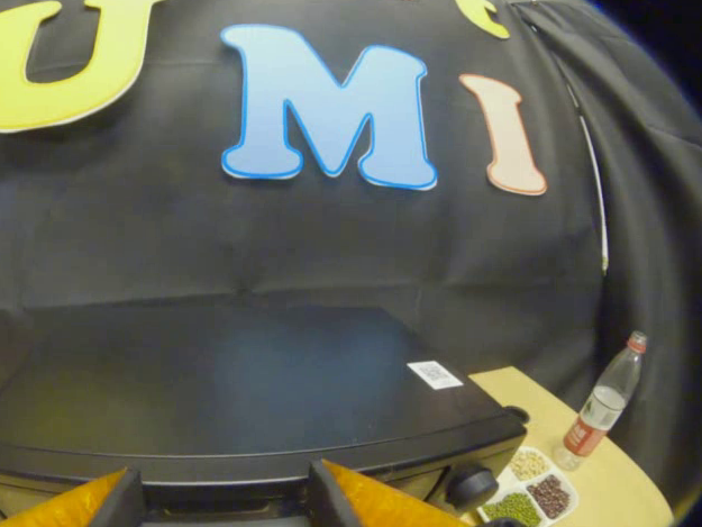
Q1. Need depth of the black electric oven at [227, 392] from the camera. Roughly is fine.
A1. 8 inches.

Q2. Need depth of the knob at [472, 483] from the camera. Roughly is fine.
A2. 7 inches.

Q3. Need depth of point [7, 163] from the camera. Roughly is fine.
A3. 11 inches.

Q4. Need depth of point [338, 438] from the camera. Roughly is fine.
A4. 7 inches.

